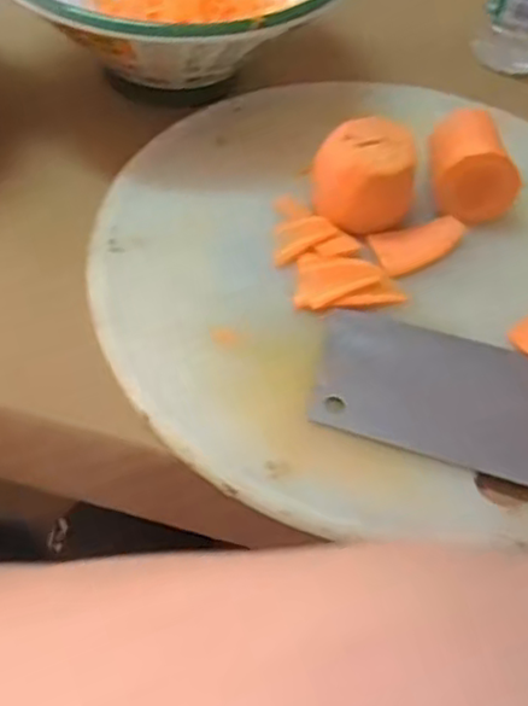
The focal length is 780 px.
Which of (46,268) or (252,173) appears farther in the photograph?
(252,173)

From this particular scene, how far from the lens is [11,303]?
1.381 ft

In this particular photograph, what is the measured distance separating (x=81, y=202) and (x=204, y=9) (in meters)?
0.14

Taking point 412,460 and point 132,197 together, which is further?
point 132,197

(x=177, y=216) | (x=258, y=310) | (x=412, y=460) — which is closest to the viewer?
(x=412, y=460)

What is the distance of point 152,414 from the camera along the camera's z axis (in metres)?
0.38

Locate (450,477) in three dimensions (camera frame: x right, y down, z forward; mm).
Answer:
(87, 58, 370)

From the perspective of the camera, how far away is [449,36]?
749 millimetres

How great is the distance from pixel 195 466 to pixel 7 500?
0.20m

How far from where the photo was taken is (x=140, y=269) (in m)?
0.43

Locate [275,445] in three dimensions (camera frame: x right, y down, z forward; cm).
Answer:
(0.5, 4.5, 37.3)

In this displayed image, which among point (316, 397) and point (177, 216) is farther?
point (177, 216)

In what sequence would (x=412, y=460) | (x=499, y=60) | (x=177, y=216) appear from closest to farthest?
(x=412, y=460), (x=177, y=216), (x=499, y=60)

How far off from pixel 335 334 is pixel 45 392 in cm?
15.7

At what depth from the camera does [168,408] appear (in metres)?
0.38

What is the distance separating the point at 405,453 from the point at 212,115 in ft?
0.93

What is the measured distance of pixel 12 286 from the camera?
429 millimetres

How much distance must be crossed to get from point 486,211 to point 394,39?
38.9cm

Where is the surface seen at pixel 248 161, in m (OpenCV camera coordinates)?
(-0.010, -0.124, 0.503)

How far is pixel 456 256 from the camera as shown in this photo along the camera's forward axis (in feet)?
1.55

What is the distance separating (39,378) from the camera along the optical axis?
1.290 ft

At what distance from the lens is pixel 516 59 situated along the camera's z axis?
61.6 centimetres

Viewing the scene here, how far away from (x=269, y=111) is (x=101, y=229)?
0.16 meters
